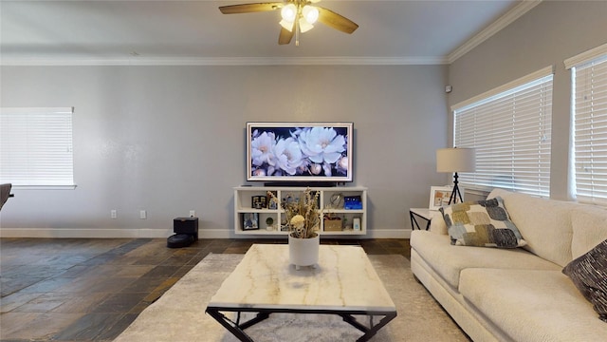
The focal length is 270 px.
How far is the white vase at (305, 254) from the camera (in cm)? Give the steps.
Opposite edges: (299, 238), (299, 269)
Physical size ≈ 19.6 cm
Size in pixels = 269 − 238 = 31 px
Depth = focal length × physical size ÷ size in pixels = 270 × 19.6 ÷ 31 = 170.7 cm
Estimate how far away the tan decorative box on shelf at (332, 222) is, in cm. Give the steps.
Opposite edges: (323, 222), (342, 222)
Physical size ≈ 28.3 cm
Size in pixels = 342 − 323 = 19 px
Depth = focal length × physical size ÷ size in pixels = 270 × 28.3 ÷ 19 = 402.2 cm
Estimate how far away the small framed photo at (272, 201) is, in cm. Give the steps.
Opposite edges: (271, 191), (273, 209)
Physical size ≈ 26.4 cm
Size in pixels = √((273 − 271)² + (209 − 191)²) = 18 px
Depth = focal length × physical size ÷ size in pixels = 270 × 26.4 ÷ 18 = 396.0 cm
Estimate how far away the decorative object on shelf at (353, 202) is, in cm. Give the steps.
Opposite edges: (343, 202), (362, 202)
Physical size ≈ 27.3 cm
Size in pixels = 362 − 343 = 19 px
Depth = focal length × physical size ÷ size in pixels = 270 × 27.3 ÷ 19 = 387.9 cm
